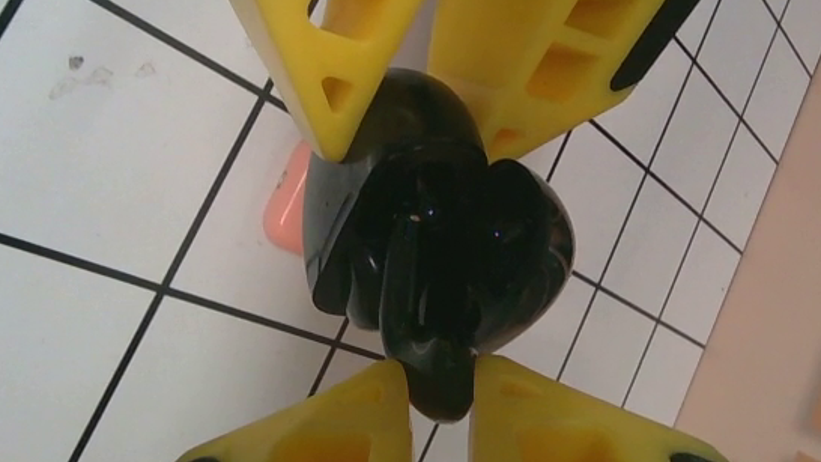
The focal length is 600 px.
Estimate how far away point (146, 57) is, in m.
0.247
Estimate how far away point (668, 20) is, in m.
0.098
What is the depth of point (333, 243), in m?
0.099
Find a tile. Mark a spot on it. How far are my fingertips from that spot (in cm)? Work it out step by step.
Where the fingertips would meet: pixel (439, 392), depth ~ 9.3 cm
Tile: pixel (77, 160), depth ~ 23.9 cm
Forward = object depth - fingertip depth = 23.9 - 9.3 = 14.6 cm
Right of the fingertips ~ -14.3 cm
Down from the fingertips ~ -4.0 cm
Straight-line distance = sqrt(forward**2 + right**2 + down**2) = sqrt(14.6**2 + (-14.3)**2 + (-4.0)**2) = 20.8 cm
